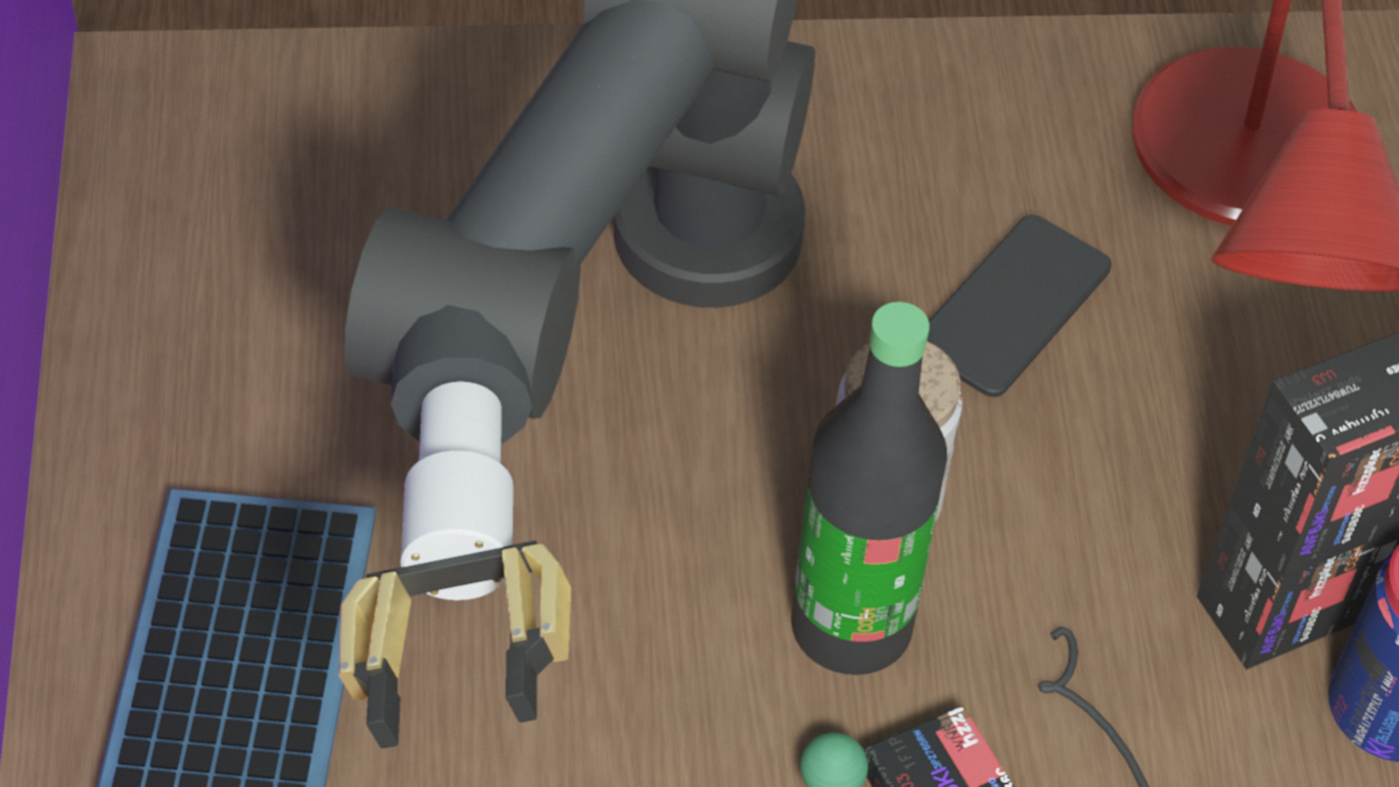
**Question:** What's the range from the camera to the phone at x=1016, y=303? Report lengths in meters.
**Answer:** From the lens, the phone at x=1016, y=303 is about 1.8 m away.

**Question:** Which is nearer to the camera, would you say: point x=1262, y=662 or point x=1057, y=97?
**Answer:** Looking at point x=1262, y=662 and point x=1057, y=97, the camera sits closer to point x=1262, y=662.

**Question:** For this image, determine the depth of the bottle at x=870, y=507. Report lengths in meters.
**Answer:** The bottle at x=870, y=507 lies at roughly 1.5 m from the camera.

**Question:** Estimate how far from the lens the ball at x=833, y=762 is. Report lengths in meters.
**Answer:** From the viewpoint of this photo, the ball at x=833, y=762 is 1.6 m away.

**Question:** how far point x=1057, y=97 from the ball at x=833, y=762
Report lengths in meters.
**Answer:** As the crow flies, point x=1057, y=97 to the ball at x=833, y=762 is 0.6 m.

**Question:** Tell me if point x=1048, y=262 is farther away than point x=496, y=269.
**Answer:** yes

